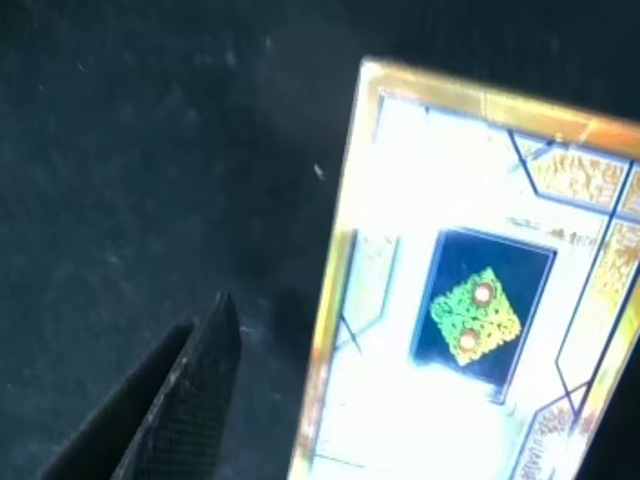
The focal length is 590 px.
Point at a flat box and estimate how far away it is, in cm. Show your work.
Position in the image: (495, 310)
Endpoints: (324, 275), (628, 353)
Size in pixels = sqrt((628 - 324)**2 + (353 - 275)**2) = 314 px
Real size ~ 5.9 cm
Distance from the camera = focal length * real size / size in pixels = 590 * 5.9 / 314 = 11.1 cm
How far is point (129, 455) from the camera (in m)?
0.08
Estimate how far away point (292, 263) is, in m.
0.13
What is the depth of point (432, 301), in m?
0.11
